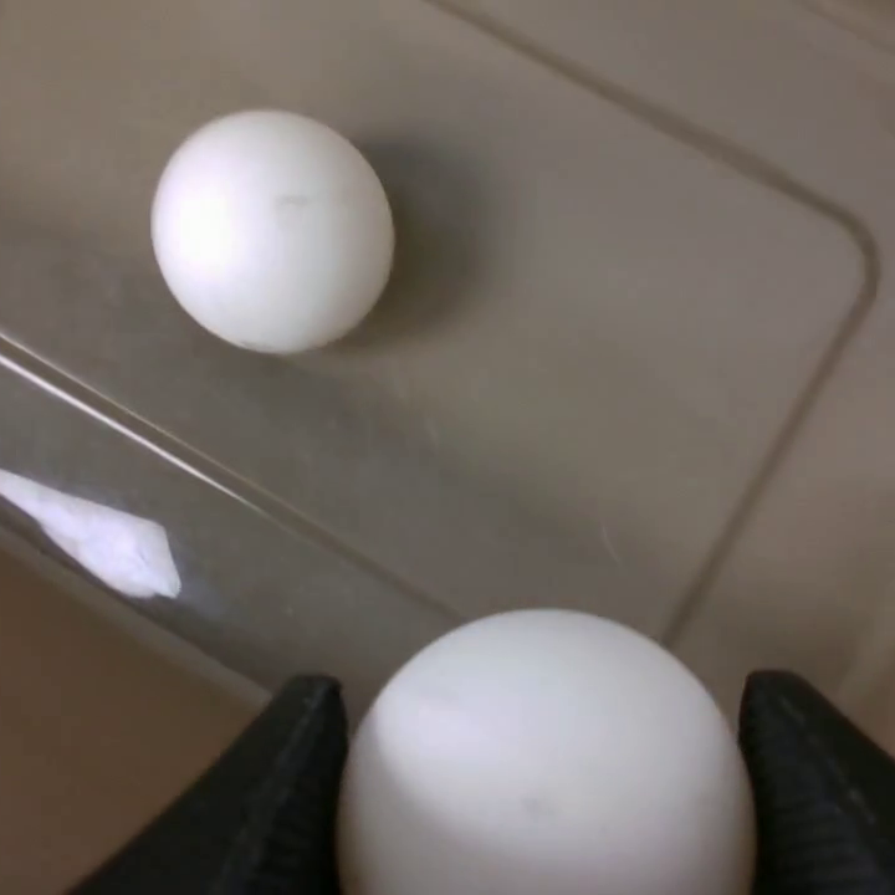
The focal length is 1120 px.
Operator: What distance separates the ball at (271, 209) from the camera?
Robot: 17.9 cm
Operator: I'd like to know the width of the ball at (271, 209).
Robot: 3.9 cm
